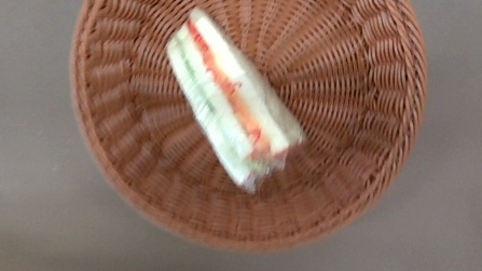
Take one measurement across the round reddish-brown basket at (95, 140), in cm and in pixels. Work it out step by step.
Physical span ~ 28.5 cm
Opposite edges: (71, 72), (425, 72)
Apparent span = 425 - 71 = 354 px
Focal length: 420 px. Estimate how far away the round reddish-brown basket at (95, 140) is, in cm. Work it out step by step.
Depth = focal length * physical span / apparent span = 420 * 28.5 / 354 = 33.8 cm
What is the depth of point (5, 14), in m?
0.376
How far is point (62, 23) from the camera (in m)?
0.378
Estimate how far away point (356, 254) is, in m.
0.458
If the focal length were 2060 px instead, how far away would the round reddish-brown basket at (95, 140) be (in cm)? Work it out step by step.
Depth = focal length * physical span / apparent span = 2060 * 28.5 / 354 = 165.8 cm
